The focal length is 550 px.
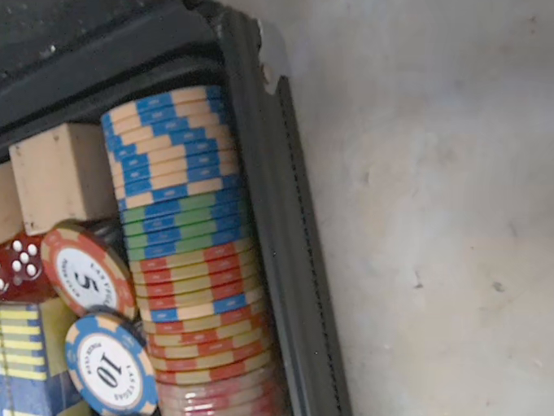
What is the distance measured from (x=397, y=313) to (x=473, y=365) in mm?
23

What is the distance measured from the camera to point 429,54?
0.501ft

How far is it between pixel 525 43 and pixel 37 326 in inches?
6.45

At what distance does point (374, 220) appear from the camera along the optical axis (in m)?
0.166

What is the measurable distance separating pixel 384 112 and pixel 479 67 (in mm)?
26

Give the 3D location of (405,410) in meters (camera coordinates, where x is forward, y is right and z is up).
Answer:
(0.169, 0.037, -0.057)

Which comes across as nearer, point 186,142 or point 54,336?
point 186,142

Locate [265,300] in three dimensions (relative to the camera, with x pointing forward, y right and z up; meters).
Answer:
(0.159, -0.004, -0.025)

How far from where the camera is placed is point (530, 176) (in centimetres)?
14.6

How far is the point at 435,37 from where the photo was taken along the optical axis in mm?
152

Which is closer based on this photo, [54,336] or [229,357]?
[229,357]

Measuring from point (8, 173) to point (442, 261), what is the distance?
0.148 meters

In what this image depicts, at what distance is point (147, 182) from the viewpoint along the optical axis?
14.7cm

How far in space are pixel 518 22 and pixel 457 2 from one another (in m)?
0.015

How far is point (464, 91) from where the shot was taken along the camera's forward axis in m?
0.150

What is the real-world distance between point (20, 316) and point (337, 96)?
125 millimetres

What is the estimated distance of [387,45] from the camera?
0.157m

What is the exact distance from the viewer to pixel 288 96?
0.546 ft

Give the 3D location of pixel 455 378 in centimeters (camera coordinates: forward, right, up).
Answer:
(16.1, 4.9, -4.5)

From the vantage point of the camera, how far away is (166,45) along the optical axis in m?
0.141
